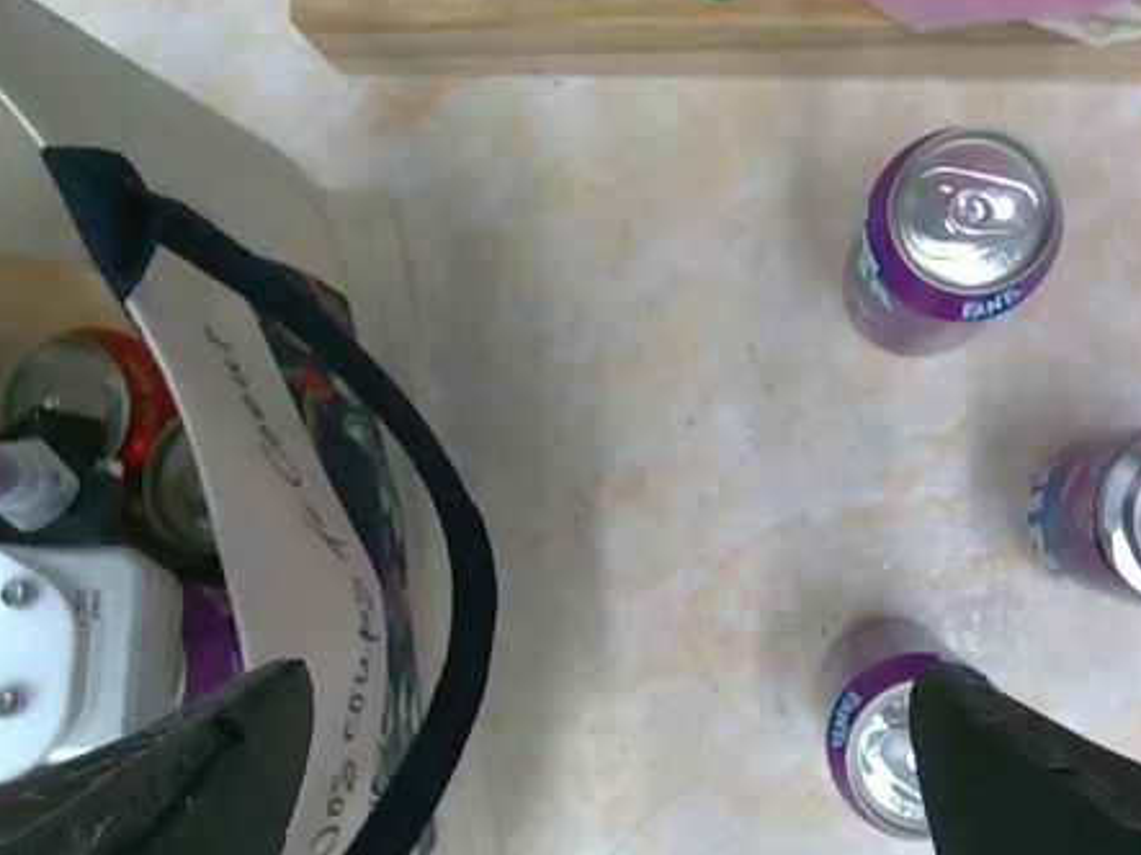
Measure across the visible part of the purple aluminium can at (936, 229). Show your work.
Real size ≈ 6.1 cm
Edge pixels: (882, 175), (1013, 306)
Size in the image = √((1013 - 882)² + (306 - 175)²) = 185 px
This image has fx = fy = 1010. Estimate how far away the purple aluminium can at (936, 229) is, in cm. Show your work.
Depth = focal length × real size / size in the image = 1010 × 6.1 / 185 = 33.3 cm
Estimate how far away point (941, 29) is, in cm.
39.0
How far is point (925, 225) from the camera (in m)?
0.328
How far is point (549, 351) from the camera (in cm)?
45.9
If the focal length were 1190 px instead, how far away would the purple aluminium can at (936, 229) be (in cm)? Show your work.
Depth = focal length × real size / size in the image = 1190 × 6.1 / 185 = 39.2 cm
